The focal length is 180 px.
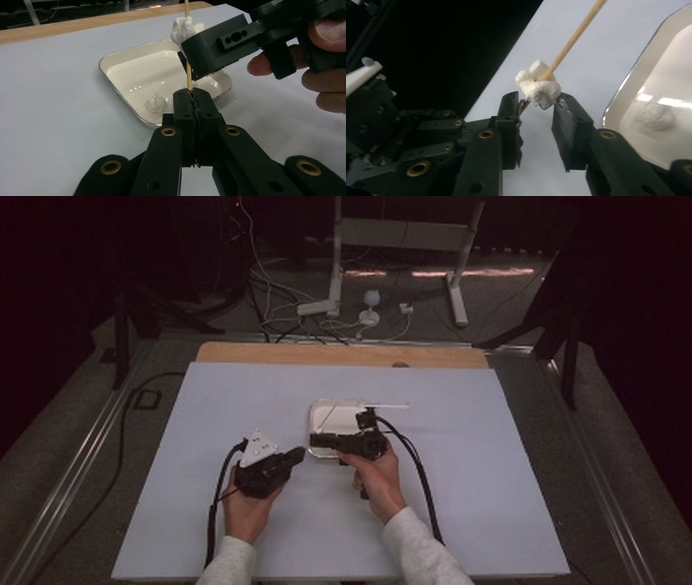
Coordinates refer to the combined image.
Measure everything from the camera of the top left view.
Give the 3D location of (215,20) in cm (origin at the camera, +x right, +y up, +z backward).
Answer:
(10.9, 19.8, -45.1)

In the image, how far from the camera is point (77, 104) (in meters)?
0.214

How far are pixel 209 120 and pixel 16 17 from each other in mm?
1997

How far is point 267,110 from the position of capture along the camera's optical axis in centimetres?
24.7

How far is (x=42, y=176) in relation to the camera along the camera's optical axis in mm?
154

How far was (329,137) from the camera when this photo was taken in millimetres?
227

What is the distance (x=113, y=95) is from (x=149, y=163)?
0.190 metres

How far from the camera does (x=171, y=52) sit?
318 mm

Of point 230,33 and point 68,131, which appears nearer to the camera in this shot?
point 230,33

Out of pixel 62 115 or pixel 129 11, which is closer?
pixel 62 115

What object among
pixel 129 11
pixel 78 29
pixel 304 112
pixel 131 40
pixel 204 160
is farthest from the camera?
pixel 129 11

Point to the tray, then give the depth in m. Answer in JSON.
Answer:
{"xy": [122, 60], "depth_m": 0.277}

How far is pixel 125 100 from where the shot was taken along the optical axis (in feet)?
0.673

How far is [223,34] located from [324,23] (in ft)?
0.223

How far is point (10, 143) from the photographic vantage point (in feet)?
0.561

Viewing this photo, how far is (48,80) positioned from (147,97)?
0.135m

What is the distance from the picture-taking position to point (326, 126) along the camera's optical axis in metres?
0.241

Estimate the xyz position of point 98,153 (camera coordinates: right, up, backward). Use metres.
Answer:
(-0.074, -0.055, -0.175)
